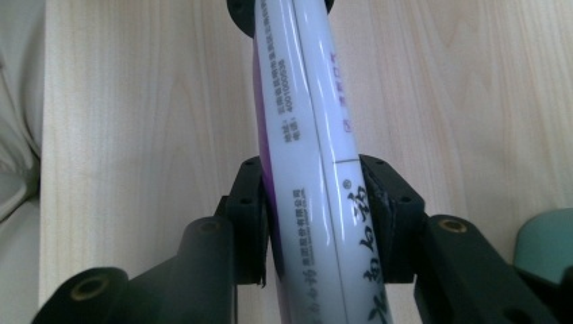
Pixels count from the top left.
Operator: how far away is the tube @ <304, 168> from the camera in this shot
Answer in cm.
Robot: Approx. 6.4 centimeters.
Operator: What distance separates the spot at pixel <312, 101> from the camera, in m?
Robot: Approx. 0.066 meters.
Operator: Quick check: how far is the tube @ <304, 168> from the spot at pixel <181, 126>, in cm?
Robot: Approx. 11.7 centimeters.
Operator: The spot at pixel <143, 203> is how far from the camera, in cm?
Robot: Approx. 15.4 centimeters.
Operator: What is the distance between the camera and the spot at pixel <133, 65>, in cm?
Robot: Approx. 16.4 centimeters.
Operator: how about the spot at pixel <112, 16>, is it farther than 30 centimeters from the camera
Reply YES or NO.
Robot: NO.
